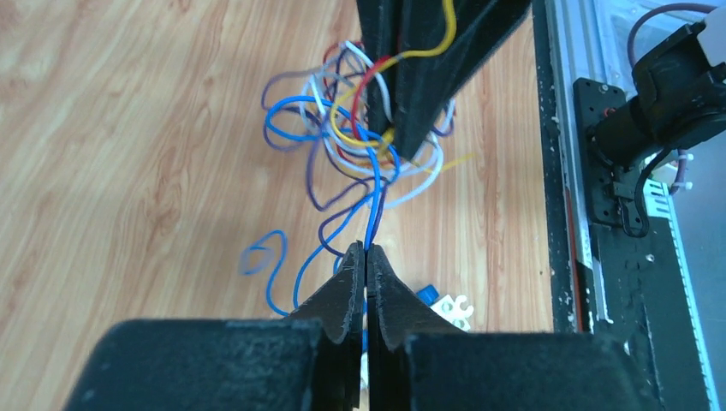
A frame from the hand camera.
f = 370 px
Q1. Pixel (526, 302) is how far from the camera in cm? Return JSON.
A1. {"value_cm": 35.1}

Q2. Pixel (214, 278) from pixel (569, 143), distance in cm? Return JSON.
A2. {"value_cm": 41.7}

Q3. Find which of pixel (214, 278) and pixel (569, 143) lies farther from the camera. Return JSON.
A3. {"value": "pixel (569, 143)"}

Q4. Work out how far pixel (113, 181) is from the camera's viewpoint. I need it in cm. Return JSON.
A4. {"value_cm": 31.1}

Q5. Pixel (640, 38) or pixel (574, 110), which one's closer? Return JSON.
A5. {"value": "pixel (574, 110)"}

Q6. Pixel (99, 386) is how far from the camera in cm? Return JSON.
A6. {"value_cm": 3.1}

